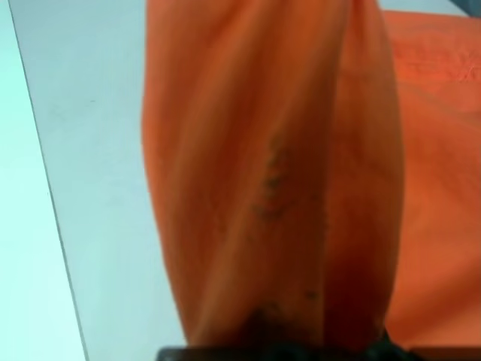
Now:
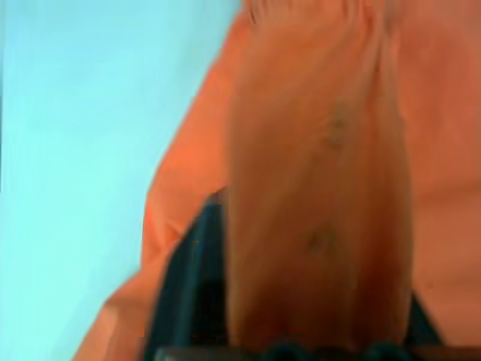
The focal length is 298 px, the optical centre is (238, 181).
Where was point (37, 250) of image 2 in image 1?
[109, 327]
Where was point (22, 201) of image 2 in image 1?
[86, 286]
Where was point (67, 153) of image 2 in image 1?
[114, 238]
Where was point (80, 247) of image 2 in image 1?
[145, 319]
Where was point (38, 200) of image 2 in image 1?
[100, 283]
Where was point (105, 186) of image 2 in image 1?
[155, 262]
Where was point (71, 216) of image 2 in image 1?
[131, 293]
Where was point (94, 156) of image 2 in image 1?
[138, 236]
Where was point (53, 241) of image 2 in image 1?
[121, 318]
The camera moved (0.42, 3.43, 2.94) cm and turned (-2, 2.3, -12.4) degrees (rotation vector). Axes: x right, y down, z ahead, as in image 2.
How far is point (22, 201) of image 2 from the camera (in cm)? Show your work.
In image 1: (86, 286)
Lens distortion: small
With the camera's turn undone = (86, 286) rotated by (2, -2.3, 12.4) degrees = (54, 240)
Parallax in y = 240 - 201 = 39 px
Pixels from centre = 240 - 181 = 59 px
Depth = (focal length * move down - pixels from centre * move ahead) / parallax = (298 * 3.43 - 59 * 2.94) / 39 = (1022.14 - 173.46) / 39 = 848.68 / 39 = 21.8 cm
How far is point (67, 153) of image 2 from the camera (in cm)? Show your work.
In image 1: (114, 238)
Lens distortion: small
With the camera's turn undone = (114, 238) rotated by (2, -2.3, 12.4) degrees = (92, 199)
Parallax in y = 199 - 153 = 46 px
Pixels from centre = 199 - 181 = 18 px
Depth = (focal length * move down - pixels from centre * move ahead) / parallax = (298 * 3.43 - 18 * 2.94) / 46 = (1022.14 - 52.92) / 46 = 969.22 / 46 = 21.1 cm
